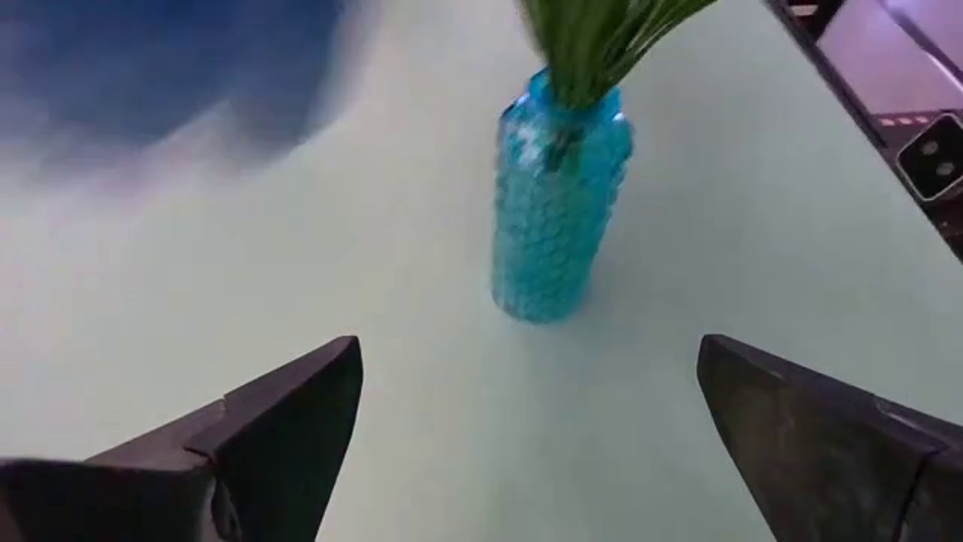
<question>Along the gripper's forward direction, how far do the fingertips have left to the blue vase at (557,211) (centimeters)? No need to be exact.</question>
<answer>About 10 cm.</answer>
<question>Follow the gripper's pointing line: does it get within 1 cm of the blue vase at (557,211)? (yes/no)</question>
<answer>No</answer>
